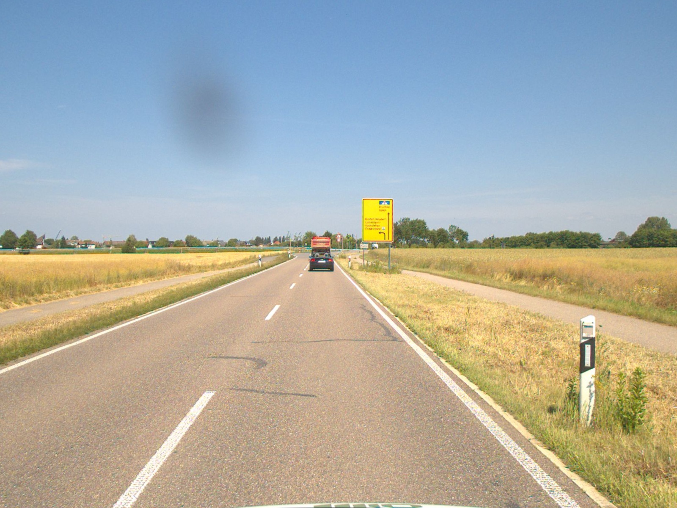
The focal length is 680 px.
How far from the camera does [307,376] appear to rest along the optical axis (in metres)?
8.42

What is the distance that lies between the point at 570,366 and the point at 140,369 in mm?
5858

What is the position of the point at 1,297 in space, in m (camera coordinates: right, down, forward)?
(-12.07, 1.50, 24.36)

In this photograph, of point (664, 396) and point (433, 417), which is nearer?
point (433, 417)

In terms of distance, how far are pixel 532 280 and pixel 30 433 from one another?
99.7 feet

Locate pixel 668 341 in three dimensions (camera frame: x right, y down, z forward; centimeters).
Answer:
(639, 161, 1330)

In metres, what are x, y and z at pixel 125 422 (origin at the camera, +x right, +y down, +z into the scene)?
(-1.93, 1.45, 6.18)

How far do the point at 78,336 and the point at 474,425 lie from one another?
867 centimetres

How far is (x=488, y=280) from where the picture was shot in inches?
1471

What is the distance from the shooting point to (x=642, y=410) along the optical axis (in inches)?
268

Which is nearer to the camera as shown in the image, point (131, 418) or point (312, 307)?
point (131, 418)

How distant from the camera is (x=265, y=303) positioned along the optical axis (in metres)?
19.8

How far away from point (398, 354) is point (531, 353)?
91.5 inches

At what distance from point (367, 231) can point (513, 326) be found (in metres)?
34.9

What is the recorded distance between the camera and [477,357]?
9.82m

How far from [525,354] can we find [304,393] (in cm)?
471

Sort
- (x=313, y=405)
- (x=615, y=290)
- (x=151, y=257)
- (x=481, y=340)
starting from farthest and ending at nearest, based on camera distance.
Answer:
(x=151, y=257) > (x=615, y=290) > (x=481, y=340) > (x=313, y=405)

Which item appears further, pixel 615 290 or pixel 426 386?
pixel 615 290

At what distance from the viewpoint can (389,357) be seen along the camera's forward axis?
988 cm

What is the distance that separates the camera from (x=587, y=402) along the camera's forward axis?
6056mm

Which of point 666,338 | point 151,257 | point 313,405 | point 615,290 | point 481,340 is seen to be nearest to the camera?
point 313,405

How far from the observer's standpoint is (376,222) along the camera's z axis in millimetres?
49364

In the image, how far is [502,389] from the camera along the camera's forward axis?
297 inches
